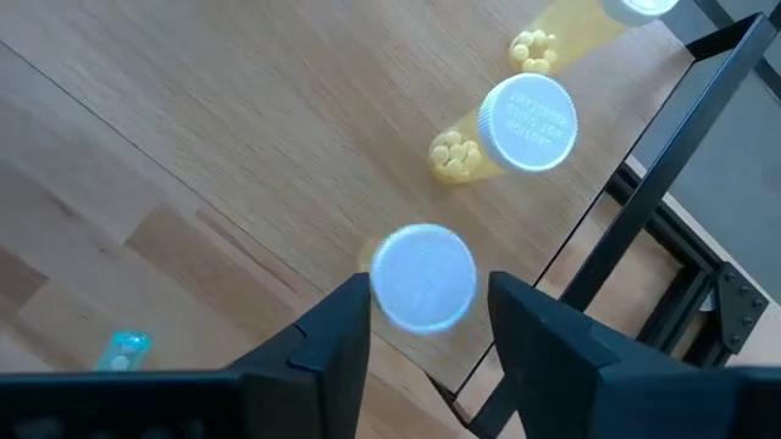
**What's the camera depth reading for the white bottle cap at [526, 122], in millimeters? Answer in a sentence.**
From the lens, the white bottle cap at [526, 122] is about 103mm away.

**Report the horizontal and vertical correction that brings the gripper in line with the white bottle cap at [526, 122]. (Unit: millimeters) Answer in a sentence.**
To center the white bottle cap at [526, 122] on the tool axis, the gripper moves 23mm to the right and 43mm up.

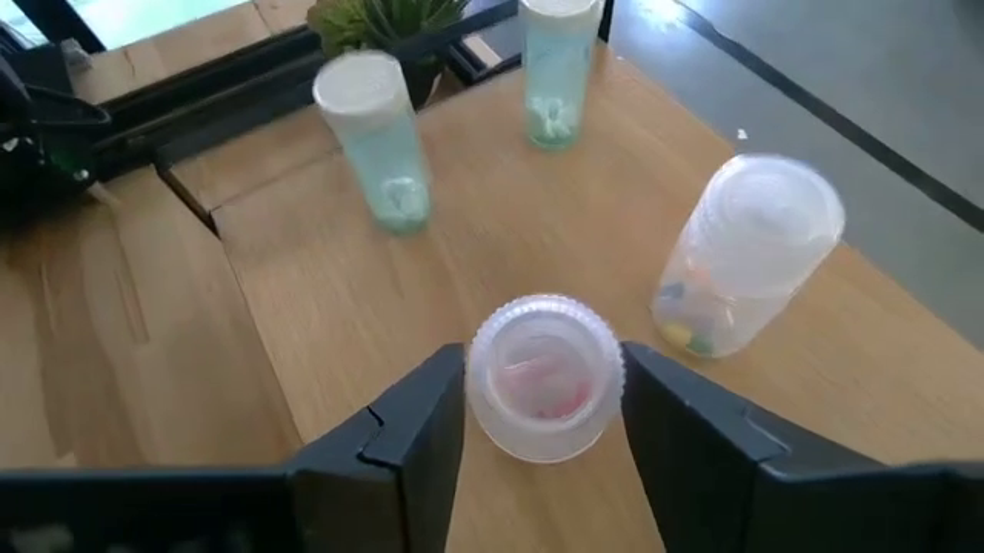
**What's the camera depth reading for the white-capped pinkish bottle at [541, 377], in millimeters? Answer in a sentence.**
From the lens, the white-capped pinkish bottle at [541, 377] is about 98mm away.

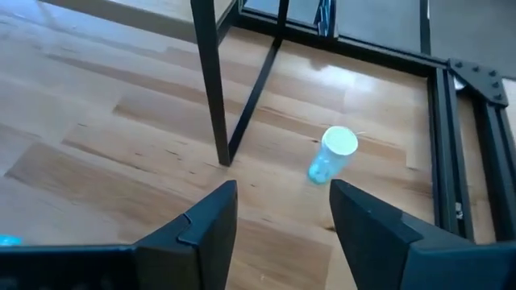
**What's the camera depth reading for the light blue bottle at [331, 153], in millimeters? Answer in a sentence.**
From the lens, the light blue bottle at [331, 153] is about 198mm away.

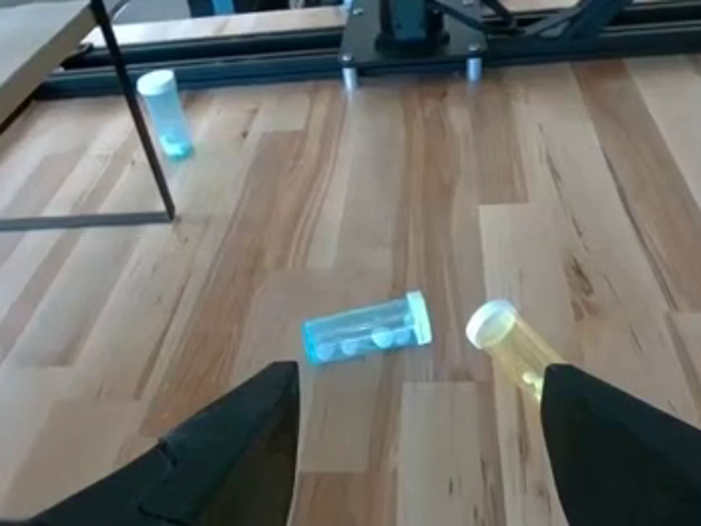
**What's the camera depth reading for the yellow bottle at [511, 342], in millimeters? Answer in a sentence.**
From the lens, the yellow bottle at [511, 342] is about 310mm away.

